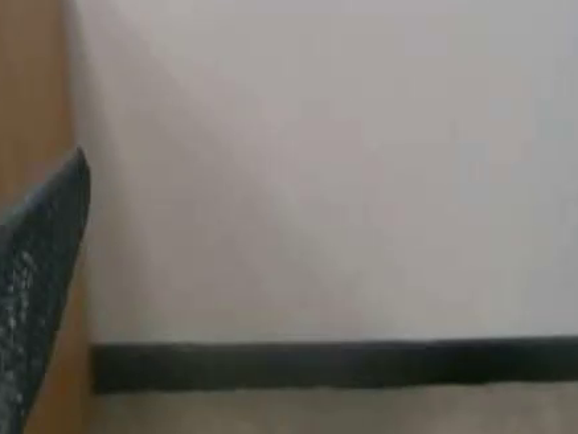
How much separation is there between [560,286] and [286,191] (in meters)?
0.39

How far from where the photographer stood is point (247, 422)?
839 millimetres

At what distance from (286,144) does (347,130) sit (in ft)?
0.25

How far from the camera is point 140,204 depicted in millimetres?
812

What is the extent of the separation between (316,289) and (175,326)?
0.19 m

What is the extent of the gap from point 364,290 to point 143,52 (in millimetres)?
366

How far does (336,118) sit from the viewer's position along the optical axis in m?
0.79

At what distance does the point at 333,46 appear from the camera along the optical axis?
0.76 meters

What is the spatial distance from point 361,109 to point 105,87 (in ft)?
1.02

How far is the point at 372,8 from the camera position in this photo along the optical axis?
2.465 ft

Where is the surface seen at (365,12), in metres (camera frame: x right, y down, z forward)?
(0.092, -0.184, 0.752)

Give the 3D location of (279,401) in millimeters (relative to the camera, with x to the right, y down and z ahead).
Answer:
(-12, 182, 868)

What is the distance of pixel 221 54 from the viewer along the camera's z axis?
2.495 ft

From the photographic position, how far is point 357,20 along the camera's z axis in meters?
0.76

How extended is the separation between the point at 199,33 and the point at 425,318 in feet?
1.36

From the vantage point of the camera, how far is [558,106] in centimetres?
79.6

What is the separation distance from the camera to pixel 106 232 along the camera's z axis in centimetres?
82.0

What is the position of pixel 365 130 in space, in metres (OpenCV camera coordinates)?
(0.096, -0.082, 0.796)
